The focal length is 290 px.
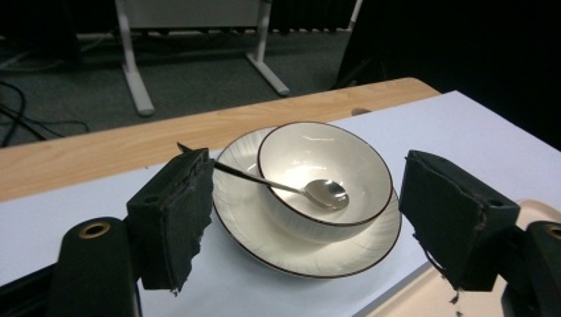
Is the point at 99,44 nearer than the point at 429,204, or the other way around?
the point at 429,204

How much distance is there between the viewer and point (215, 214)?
0.266 metres

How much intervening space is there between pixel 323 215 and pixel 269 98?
56.09 inches

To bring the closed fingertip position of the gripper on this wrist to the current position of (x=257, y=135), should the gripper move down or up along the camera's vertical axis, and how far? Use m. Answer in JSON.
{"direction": "up", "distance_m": 0.033}

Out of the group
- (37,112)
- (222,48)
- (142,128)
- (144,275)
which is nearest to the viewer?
(144,275)

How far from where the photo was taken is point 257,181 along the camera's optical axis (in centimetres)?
20.7

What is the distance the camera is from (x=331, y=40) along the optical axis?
97.89 inches

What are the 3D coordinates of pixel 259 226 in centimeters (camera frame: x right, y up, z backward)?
(-1.8, -5.9, -25.1)

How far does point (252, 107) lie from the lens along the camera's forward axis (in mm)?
442

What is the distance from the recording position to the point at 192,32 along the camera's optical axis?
6.590ft

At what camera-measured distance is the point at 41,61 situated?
1486mm

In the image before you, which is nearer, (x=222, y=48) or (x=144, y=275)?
(x=144, y=275)

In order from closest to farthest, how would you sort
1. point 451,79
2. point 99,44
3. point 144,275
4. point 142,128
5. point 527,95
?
point 144,275 → point 142,128 → point 527,95 → point 451,79 → point 99,44

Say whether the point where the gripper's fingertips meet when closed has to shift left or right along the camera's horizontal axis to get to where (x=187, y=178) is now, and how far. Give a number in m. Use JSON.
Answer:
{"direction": "left", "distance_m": 0.036}

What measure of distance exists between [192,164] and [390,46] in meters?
1.540

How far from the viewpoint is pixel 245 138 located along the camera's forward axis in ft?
1.003

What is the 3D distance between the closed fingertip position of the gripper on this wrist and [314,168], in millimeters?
166

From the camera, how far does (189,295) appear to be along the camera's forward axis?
211 millimetres

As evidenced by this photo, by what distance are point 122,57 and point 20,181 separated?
5.437 ft

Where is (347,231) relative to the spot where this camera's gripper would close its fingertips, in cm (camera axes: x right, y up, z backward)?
(3.8, -4.5, -9.2)

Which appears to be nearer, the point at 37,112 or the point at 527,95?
the point at 527,95

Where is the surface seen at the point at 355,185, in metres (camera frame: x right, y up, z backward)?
(0.069, -0.025, -0.267)

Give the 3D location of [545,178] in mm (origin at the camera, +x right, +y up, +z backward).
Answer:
(385, -29, -414)

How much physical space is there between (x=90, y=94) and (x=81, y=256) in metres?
1.612

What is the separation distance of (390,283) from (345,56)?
1489mm

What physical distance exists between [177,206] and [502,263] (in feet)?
0.264

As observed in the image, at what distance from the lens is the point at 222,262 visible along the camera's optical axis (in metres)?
0.235
